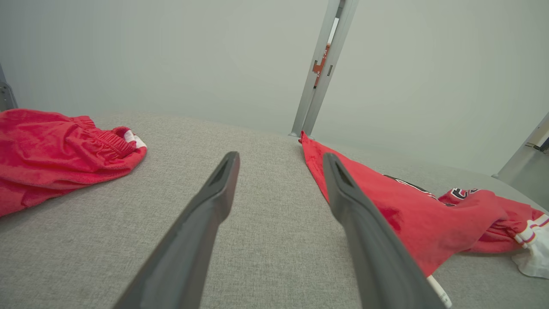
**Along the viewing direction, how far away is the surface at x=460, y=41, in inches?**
That's 25.7 in.

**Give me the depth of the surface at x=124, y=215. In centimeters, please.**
Estimated at 20.9 cm.

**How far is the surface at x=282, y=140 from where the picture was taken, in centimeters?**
It's roughly 43.3 cm from the lens.

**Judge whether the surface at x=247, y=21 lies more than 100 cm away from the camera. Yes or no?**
No

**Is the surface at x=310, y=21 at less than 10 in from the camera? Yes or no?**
No

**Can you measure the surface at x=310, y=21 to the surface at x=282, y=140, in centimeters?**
Best guess: 40.6 cm.

